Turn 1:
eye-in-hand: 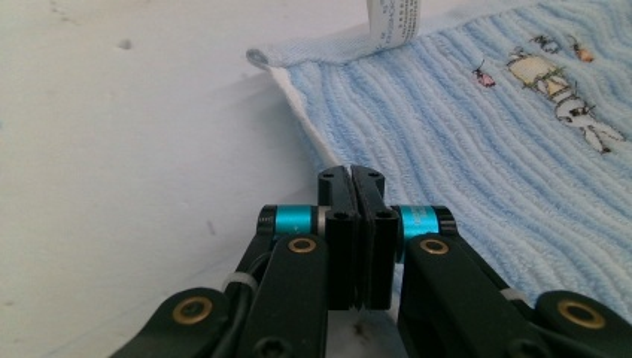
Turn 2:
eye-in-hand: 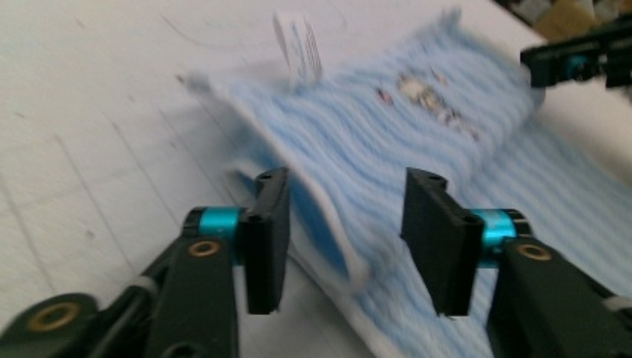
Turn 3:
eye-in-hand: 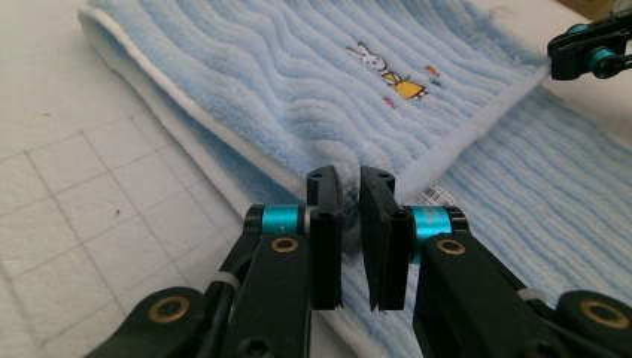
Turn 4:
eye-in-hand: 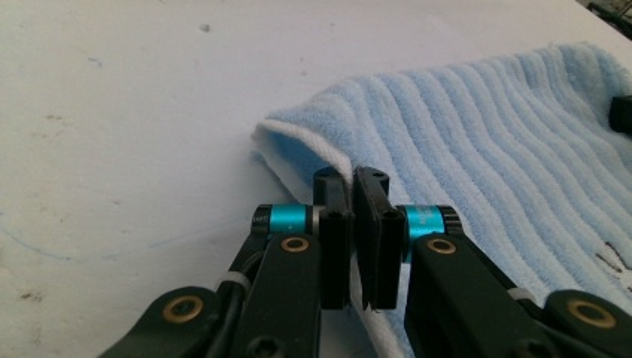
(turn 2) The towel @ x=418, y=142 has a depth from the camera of 7.4 inches.
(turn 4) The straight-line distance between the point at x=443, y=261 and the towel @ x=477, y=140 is 5.5 inches.
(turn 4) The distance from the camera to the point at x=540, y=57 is 9.0 inches.
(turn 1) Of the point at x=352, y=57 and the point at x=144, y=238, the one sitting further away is the point at x=352, y=57.
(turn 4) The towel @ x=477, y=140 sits 7.3 inches from the camera.
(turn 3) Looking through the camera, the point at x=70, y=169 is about 4.9 inches away.
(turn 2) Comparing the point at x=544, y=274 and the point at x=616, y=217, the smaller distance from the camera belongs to the point at x=544, y=274.
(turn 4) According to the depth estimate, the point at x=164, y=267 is 4.0 inches from the camera.
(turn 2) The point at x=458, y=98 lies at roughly 9.0 inches from the camera.
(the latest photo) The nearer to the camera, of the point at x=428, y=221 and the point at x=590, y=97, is the point at x=428, y=221.
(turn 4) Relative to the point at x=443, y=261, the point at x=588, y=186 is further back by 4.8 inches.
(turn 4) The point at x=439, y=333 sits 2.6 inches from the camera.
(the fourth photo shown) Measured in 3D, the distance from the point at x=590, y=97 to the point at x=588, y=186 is 3.3 inches.
